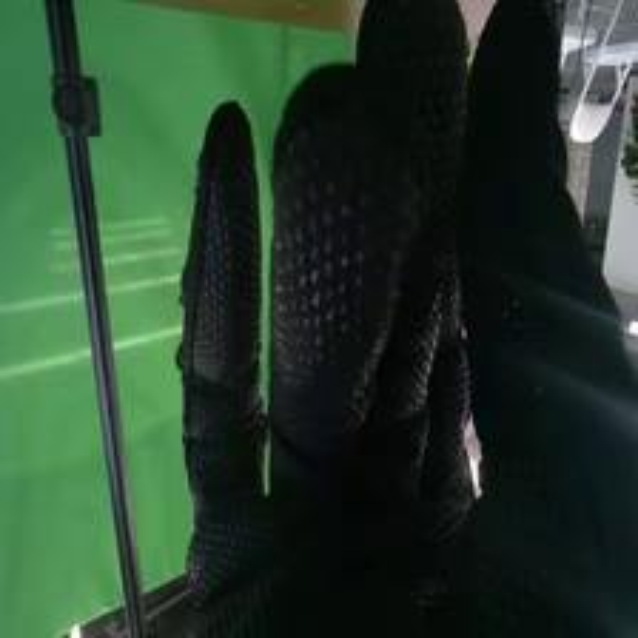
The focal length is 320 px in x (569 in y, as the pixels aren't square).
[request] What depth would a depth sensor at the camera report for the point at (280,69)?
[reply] ~119.2 cm
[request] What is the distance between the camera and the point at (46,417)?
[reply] ~102.1 cm
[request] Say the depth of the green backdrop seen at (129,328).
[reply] ~107.4 cm
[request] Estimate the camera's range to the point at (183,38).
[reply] ~102.3 cm
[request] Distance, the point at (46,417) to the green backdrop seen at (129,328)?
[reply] ~28.7 cm
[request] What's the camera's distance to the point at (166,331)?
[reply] ~114.0 cm
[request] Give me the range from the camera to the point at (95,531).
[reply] ~114.0 cm
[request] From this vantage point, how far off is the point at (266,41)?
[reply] ~115.3 cm
